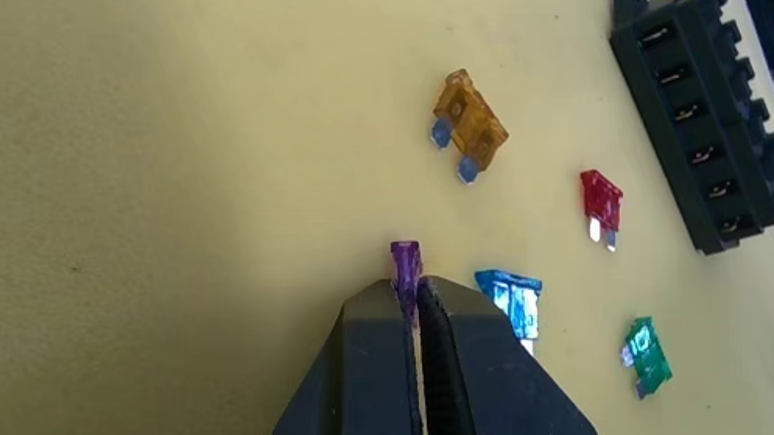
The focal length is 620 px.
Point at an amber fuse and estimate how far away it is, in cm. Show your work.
Pixel: (467, 122)
Opposite edges: (440, 91), (488, 164)
Span in the image = √((488 - 440)² + (164 - 91)²) = 87 px
True span ≈ 1.8 cm
Distance = focal length × true span / span in the image = 620 × 1.8 / 87 = 12.8 cm
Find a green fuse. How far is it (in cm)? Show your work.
Pixel: (647, 356)
Opposite edges: (631, 323), (656, 390)
Span in the image = √((656 - 631)² + (390 - 323)²) = 72 px
True span ≈ 1.9 cm
Distance = focal length × true span / span in the image = 620 × 1.9 / 72 = 16.4 cm
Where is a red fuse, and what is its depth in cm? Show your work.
Pixel: (601, 203)
Opposite edges: (599, 172), (607, 249)
Span in the image = √((607 - 599)² + (249 - 172)²) = 77 px
True span ≈ 2.1 cm
Distance = focal length × true span / span in the image = 620 × 2.1 / 77 = 16.9 cm
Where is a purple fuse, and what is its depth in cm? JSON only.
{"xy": [404, 265], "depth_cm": 10.1}
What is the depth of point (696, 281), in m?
0.224
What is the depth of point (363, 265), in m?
0.100
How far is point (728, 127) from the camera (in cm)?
21.6
